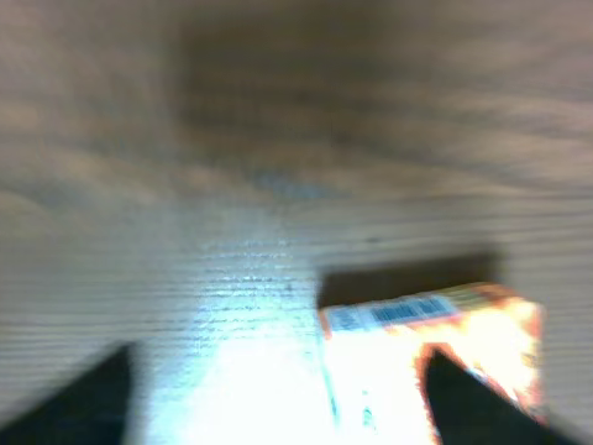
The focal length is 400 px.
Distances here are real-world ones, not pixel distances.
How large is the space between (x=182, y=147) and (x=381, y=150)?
72mm

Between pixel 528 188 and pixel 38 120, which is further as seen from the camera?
pixel 528 188

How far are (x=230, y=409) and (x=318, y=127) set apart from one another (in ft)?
0.392

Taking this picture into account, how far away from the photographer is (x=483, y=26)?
0.142 metres

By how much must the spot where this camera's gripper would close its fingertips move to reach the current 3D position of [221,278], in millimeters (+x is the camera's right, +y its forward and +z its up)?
(-23, 59, 12)

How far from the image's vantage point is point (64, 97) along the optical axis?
136mm

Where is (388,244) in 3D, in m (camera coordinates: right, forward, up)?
(0.035, 0.157, -0.008)

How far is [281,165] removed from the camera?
14.7 cm

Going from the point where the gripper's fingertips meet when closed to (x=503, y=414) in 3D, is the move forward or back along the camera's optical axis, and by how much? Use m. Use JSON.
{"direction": "back", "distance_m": 0.028}

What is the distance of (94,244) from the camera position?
14.7cm

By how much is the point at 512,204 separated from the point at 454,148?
0.033m

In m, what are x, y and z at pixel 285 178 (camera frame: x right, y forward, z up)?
(-0.004, 0.148, 0.016)

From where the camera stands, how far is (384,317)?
143 millimetres

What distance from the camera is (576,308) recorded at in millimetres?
170

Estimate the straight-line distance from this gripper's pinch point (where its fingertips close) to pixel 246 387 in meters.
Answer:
0.079

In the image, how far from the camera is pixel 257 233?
152 millimetres

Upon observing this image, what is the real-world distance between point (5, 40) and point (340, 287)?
0.148 metres

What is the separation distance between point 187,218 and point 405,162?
0.084 meters

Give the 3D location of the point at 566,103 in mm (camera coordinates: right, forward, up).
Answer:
(99, 151, 44)

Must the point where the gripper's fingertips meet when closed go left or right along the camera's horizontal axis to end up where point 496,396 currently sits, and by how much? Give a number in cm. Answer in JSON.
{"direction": "right", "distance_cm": 4.0}

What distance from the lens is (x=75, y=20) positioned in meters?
0.132

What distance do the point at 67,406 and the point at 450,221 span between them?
0.137 meters

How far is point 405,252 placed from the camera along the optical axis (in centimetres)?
15.8
